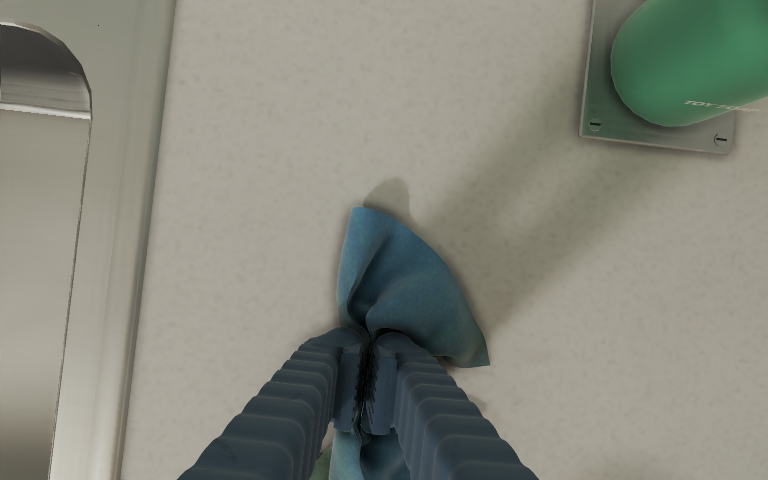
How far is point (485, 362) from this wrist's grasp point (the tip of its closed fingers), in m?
0.070

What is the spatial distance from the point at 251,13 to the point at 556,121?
18.4 cm

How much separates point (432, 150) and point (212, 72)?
0.132 meters

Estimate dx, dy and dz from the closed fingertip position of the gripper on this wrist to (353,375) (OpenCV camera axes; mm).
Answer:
(-4, -9, -34)

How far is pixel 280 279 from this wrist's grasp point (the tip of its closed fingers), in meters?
0.072

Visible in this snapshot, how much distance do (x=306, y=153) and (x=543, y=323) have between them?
0.167 metres

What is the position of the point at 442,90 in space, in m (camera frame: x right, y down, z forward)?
(0.033, -0.086, 0.312)

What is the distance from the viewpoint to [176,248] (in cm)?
30.6

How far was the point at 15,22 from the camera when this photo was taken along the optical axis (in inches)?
11.93

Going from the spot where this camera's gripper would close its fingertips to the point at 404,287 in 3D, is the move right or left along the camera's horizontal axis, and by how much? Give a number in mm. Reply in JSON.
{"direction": "right", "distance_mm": 21}

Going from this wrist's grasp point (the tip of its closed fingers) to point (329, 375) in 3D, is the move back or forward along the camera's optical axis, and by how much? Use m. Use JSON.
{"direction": "back", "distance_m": 0.062}

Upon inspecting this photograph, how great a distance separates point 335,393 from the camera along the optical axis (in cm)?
25.8

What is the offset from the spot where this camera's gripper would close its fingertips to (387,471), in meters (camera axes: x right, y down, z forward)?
(0.012, 0.052, 0.002)

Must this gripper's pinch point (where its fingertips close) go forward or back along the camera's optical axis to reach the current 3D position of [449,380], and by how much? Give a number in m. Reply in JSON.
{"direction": "back", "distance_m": 0.059}

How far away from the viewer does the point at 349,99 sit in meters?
0.310

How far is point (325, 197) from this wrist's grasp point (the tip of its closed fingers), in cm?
10.2

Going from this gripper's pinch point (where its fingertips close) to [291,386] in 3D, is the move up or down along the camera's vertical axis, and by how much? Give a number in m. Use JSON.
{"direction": "up", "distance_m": 0.021}

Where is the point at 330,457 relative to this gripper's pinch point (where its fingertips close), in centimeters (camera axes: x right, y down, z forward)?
(-1.9, 4.5, 0.3)

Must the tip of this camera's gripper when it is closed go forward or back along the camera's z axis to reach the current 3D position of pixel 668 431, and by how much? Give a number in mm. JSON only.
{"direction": "forward", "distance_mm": 22}

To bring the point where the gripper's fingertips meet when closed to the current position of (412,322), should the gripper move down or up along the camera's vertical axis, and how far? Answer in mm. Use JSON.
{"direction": "up", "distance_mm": 30}
